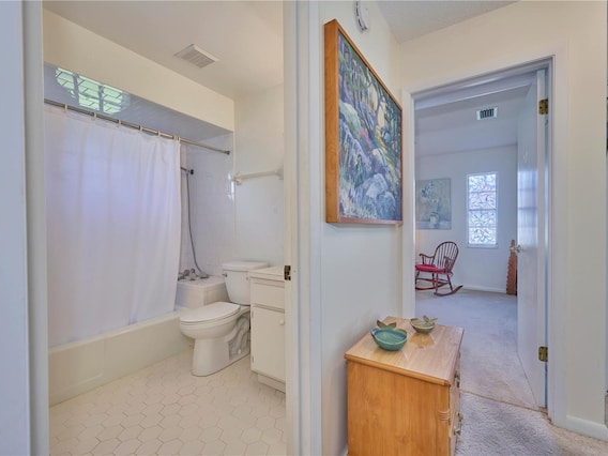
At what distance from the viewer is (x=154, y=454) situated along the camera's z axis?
1.34 metres

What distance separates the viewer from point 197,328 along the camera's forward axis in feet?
6.36

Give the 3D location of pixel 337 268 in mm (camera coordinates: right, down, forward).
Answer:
(155, 178, 1203)

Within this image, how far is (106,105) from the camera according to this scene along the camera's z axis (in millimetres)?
2260

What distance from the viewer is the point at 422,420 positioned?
1.01m

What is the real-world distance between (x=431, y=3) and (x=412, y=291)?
1766 millimetres

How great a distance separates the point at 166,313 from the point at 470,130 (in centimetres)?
409

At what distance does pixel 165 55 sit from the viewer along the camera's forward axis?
6.68ft

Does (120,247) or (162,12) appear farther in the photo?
(120,247)

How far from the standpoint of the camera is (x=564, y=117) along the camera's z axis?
4.48ft

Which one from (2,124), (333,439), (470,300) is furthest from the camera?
(470,300)

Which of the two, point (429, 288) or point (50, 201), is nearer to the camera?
point (50, 201)

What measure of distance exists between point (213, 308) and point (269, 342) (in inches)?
25.0

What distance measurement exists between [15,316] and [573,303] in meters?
2.08

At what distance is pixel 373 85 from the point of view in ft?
4.67

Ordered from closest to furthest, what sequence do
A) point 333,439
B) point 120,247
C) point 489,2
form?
point 333,439
point 489,2
point 120,247

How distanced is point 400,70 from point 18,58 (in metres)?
2.00

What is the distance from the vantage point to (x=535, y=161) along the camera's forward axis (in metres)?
1.63

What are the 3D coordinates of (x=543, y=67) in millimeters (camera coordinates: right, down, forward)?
(1375, -916, 1487)

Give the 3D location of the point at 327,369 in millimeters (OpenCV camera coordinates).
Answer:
(103, 602, 1151)

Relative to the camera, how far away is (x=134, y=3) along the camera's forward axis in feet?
5.19

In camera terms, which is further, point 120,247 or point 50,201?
point 120,247

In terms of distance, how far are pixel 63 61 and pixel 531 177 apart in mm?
3027
